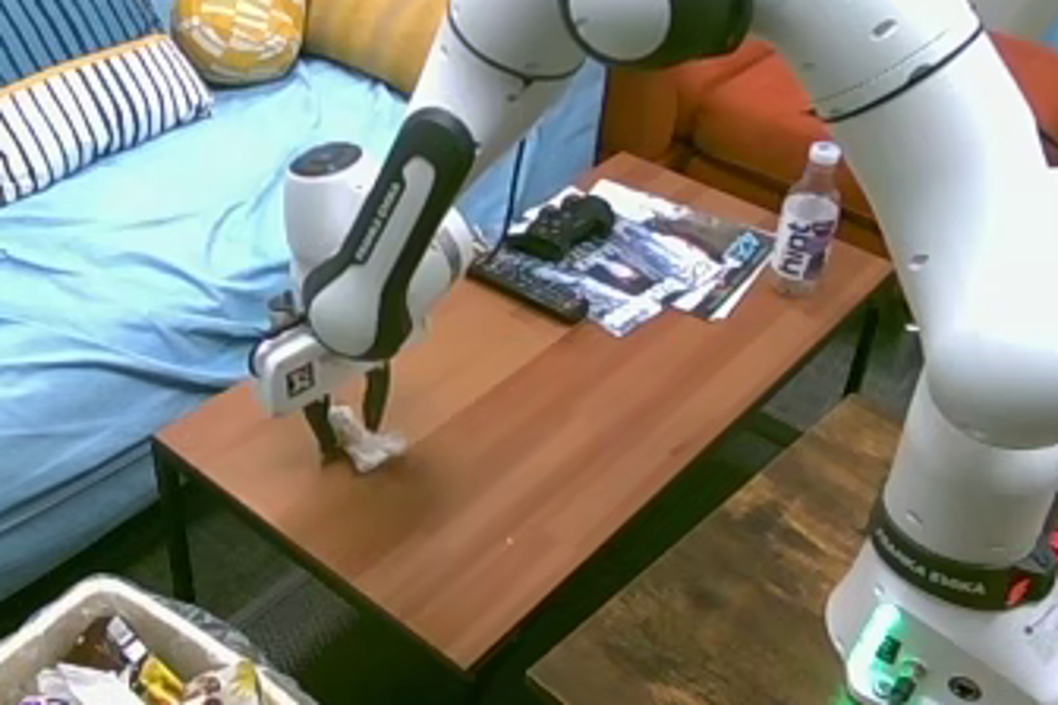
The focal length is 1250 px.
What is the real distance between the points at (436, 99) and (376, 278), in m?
0.159
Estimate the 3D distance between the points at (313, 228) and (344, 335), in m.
0.122
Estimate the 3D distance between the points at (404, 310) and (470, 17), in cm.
24.6
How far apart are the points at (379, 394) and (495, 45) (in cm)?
49.5
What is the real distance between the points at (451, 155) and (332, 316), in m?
0.187
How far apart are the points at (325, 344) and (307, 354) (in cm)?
2.2
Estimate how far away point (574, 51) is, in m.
0.911
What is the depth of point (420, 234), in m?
0.978
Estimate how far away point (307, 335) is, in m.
1.198
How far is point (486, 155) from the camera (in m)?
0.948
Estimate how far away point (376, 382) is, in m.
1.289
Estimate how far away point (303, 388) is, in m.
1.215
